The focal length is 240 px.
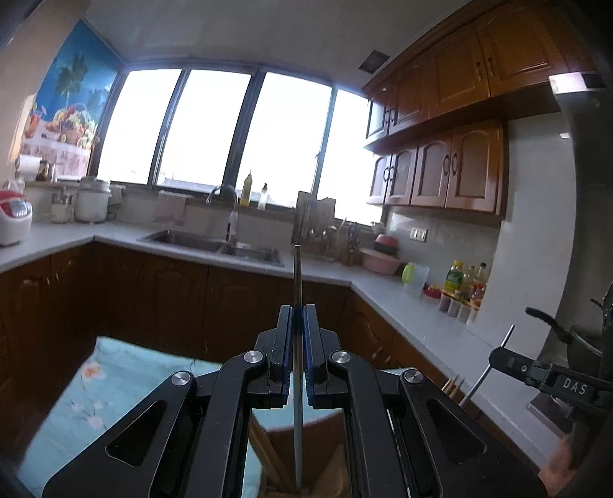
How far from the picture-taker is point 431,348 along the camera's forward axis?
1.837 feet

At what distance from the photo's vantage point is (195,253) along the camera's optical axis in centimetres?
107.7

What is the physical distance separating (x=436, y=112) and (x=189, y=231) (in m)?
1.655

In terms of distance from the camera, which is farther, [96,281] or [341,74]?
[341,74]

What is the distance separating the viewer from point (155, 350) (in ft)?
3.585

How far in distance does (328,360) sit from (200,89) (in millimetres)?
2160

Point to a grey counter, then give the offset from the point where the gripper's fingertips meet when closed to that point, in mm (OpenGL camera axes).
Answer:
(414, 307), offset (522, -207, -793)

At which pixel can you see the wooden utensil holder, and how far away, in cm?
(307, 452), 16.9 cm

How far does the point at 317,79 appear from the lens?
1618 millimetres

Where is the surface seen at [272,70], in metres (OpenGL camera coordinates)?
(-0.192, 1.517, -1.548)

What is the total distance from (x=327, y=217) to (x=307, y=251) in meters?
0.253

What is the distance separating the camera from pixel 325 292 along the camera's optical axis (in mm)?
1175

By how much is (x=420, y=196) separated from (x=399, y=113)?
54.7 cm

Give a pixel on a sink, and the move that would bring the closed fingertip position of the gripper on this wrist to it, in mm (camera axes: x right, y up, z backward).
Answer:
[215, 243], offset (-498, 85, -1287)

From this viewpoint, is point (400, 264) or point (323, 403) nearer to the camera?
point (323, 403)

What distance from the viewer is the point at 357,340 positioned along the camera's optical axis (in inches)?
38.87

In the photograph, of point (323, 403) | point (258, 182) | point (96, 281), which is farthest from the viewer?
point (258, 182)

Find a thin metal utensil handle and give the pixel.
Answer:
[297, 276]

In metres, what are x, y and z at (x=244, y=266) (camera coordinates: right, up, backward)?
(-0.239, -0.070, -1.094)

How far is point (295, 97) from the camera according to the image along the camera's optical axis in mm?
1659

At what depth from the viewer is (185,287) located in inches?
41.88

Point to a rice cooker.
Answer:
(13, 220)
